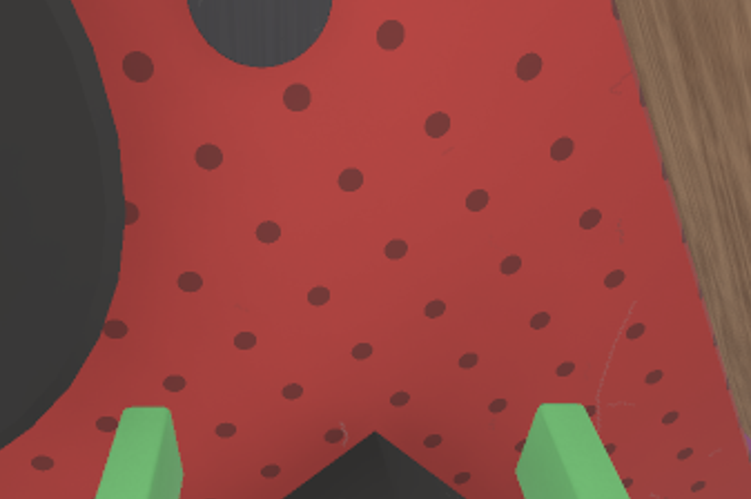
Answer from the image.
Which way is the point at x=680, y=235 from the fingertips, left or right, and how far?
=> Right by 8.3cm
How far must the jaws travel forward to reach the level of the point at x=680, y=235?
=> About 4.1cm
